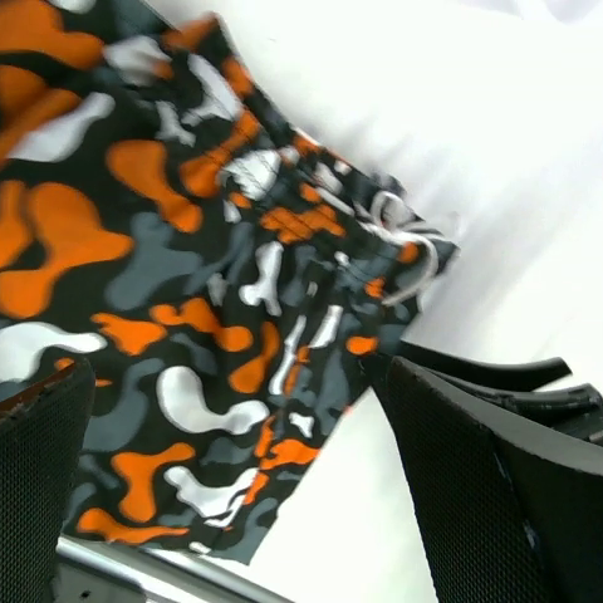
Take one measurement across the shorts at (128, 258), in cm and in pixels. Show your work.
Actual size ≈ 27.4 cm
Opposite edges: (88, 537), (162, 24)
Size in pixels = √((162 - 88)² + (537 - 24)²) = 518 px
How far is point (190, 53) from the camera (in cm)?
20.3
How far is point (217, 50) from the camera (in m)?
0.211
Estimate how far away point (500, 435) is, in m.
0.082
